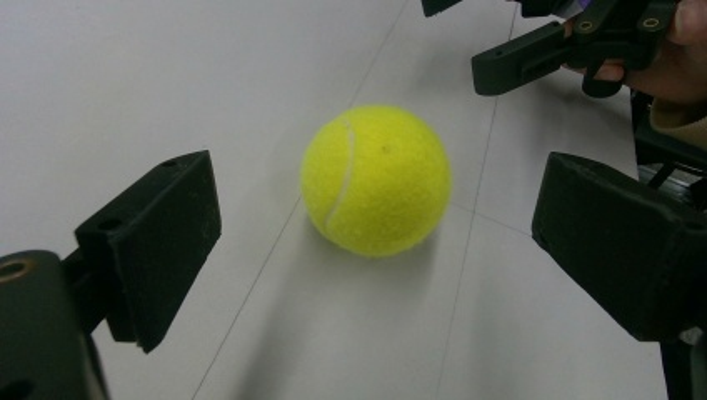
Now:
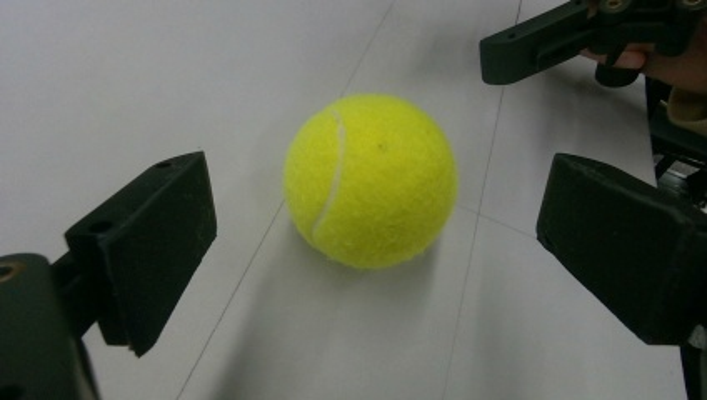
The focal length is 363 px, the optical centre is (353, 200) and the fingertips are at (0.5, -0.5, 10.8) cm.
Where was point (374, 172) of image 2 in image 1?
[379, 170]
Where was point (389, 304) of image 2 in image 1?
[392, 290]
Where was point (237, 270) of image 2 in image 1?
[258, 260]
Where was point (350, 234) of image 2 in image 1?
[359, 223]
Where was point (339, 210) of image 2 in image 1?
[349, 203]
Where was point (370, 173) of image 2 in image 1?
[376, 171]
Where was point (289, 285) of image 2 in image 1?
[304, 273]
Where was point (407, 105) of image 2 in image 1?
[408, 114]
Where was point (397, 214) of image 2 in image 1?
[399, 205]
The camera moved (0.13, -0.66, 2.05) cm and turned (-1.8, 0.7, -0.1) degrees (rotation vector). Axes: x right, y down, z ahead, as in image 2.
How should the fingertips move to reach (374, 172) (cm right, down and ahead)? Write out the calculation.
In image 1: (379, 170)
Lens distortion: small, but the parallax is too slight for a reliable depth
Depth ≈ 11.1 cm
Right of the camera = (x - centre x) * depth / focal length = (374 - 353) * 11.1 / 363 = 0.6 cm
Down from the camera = (y - centre y) * depth / focal length = (172 - 200) * 11.1 / 363 = -0.9 cm
Offset = (right, down, depth) - fingertips = (0.6, -0.9, 11.1) - (0.5, -0.5, 10.8) = (0.1, -0.4, 0.3) cm
Would closing now pinch that exact spot? yes
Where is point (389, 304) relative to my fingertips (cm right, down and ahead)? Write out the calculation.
In image 1: (392, 290)
Lens distortion: small
With the camera's turn undone = (392, 290) rotated by (1.8, -0.7, 0.1) degrees = (387, 278)
Parallax in y = 278 - 304 = -26 px
Pixels from centre = 278 - 200 = 78 px
Depth = (focal length * move down - pixels from centre * move ahead) / parallax = (363 * (-0.66) - 78 * 2.05) / (-26) = (-239.58 - 159.9) / (-26) = -399.48 / (-26) = 15.4 cm
Right of the camera = (x - centre x) * depth / focal length = (389 - 353) * 15.4 / 363 = 1.5 cm
Down from the camera = (y - centre y) * depth / focal length = (304 - 200) * 15.4 / 363 = 4.4 cm
Offset = (right, down, depth) - fingertips = (1.5, 4.4, 15.4) - (0.5, -0.5, 10.8) = (1.0, 4.9, 4.6) cm
Would closing now pinch that exact spot? no
